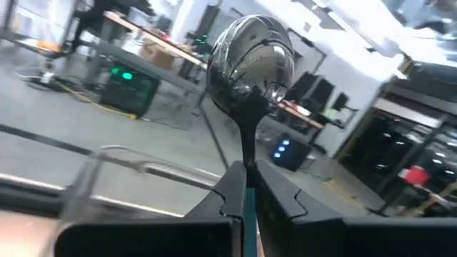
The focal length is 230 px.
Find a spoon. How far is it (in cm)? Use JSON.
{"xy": [250, 73], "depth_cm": 9.7}
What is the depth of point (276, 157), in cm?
359.4
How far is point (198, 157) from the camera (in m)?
2.530
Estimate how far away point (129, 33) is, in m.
2.503
